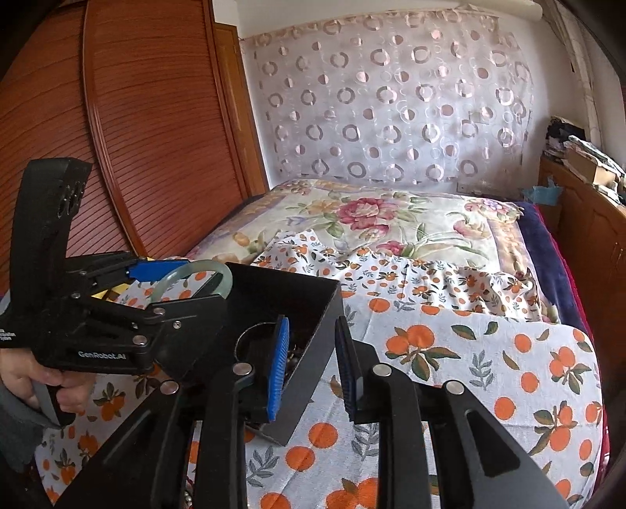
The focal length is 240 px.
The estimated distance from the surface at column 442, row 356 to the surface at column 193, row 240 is 1107 millimeters.
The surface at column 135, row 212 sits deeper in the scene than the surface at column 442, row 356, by 559 millimeters.
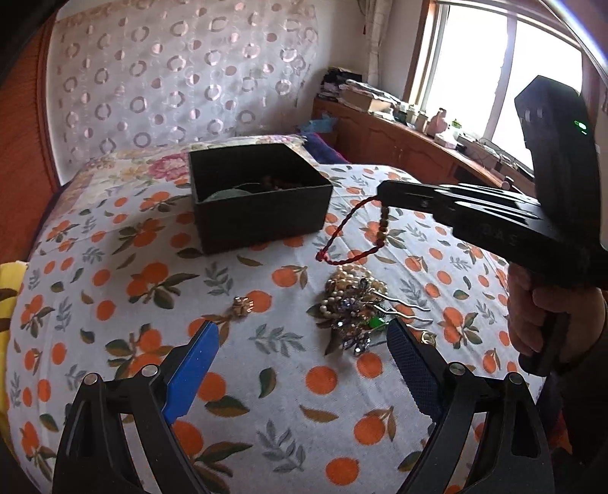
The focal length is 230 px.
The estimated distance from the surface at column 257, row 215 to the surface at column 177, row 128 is 1988 millimeters.
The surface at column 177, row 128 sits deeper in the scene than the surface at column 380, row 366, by 1382 millimeters.
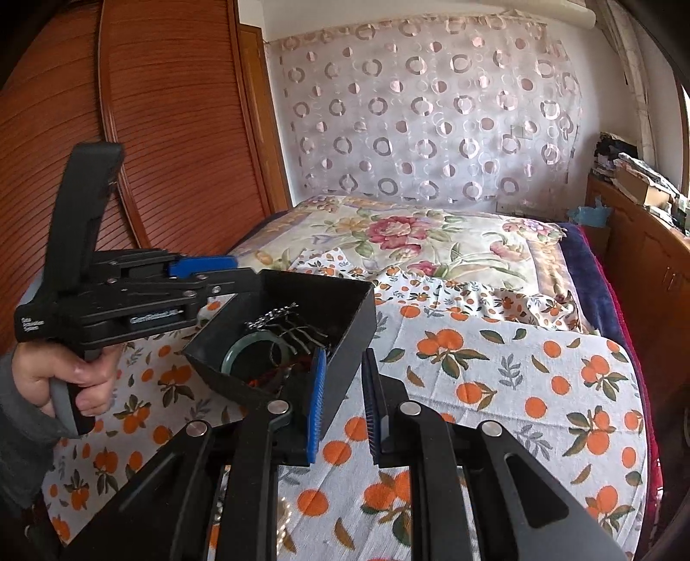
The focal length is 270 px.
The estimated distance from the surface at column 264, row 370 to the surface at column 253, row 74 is 2270 millimeters.
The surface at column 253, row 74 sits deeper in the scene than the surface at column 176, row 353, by 1211 millimeters.
